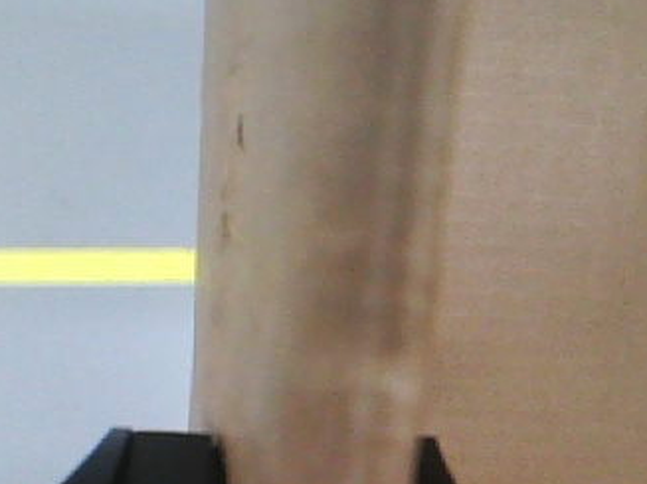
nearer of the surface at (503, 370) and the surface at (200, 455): The surface at (200, 455).
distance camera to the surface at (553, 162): 31.7cm.
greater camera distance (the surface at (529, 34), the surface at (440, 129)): The surface at (529, 34).
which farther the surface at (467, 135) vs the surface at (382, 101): The surface at (467, 135).
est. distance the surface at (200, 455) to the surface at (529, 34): 23.3cm.
